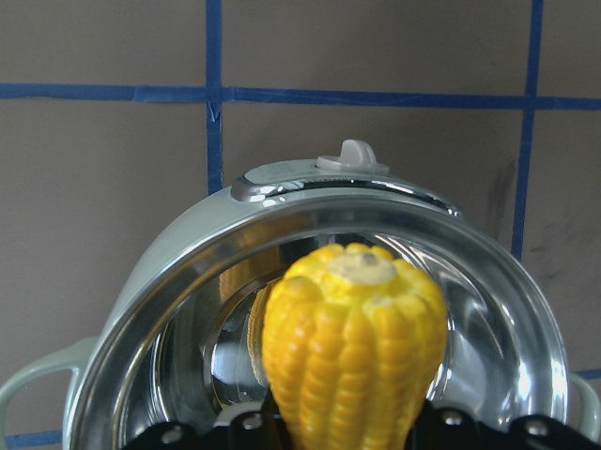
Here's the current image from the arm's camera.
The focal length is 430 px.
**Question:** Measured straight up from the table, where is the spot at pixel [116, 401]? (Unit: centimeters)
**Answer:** 11.5

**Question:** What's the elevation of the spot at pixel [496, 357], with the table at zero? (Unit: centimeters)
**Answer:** 10.7

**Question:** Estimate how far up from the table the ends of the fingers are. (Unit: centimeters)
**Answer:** 16.7

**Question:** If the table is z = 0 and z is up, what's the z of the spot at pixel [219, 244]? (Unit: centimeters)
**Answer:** 13.1

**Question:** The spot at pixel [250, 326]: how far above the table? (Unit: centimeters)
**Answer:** 5.2

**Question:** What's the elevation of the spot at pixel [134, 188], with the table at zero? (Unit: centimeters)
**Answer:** 0.0

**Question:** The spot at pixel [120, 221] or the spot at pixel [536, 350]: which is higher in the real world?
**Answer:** spot at pixel [536, 350]

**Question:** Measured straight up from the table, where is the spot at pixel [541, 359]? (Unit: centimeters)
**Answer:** 12.8

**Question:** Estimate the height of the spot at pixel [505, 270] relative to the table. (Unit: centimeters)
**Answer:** 12.8

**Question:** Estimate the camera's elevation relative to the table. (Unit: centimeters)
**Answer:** 31.1

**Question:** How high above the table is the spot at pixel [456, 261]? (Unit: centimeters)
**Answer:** 12.2

